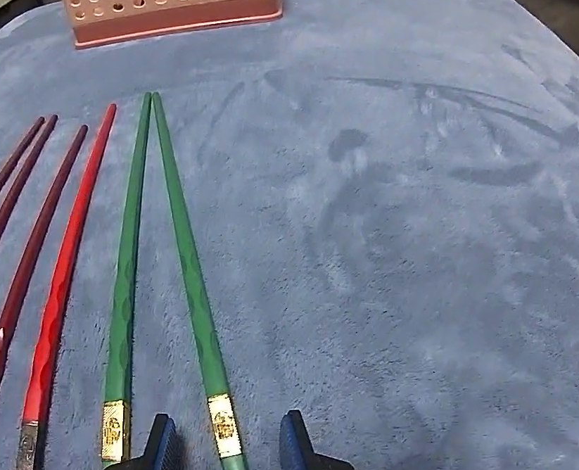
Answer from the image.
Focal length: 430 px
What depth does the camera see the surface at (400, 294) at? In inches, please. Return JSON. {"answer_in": 5.9}
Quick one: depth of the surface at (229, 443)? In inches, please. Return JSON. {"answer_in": 4.5}
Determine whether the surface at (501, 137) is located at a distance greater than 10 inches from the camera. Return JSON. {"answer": false}
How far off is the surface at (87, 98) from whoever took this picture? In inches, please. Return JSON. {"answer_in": 10.6}
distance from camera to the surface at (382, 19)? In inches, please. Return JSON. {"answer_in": 13.2}
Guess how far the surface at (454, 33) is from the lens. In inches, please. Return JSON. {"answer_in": 12.6}
